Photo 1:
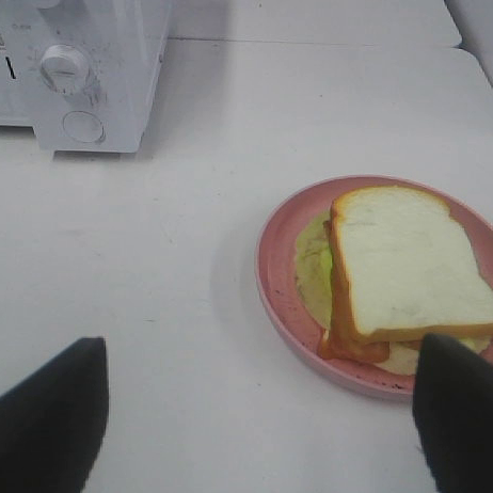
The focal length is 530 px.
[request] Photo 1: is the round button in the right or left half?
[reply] left
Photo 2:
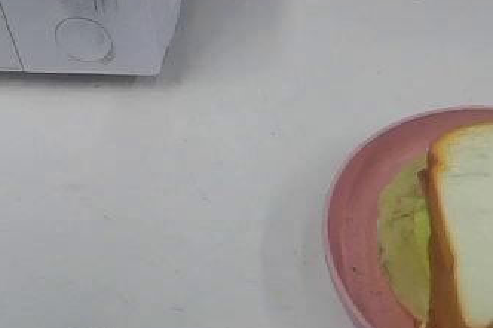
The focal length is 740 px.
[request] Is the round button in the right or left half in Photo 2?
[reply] left
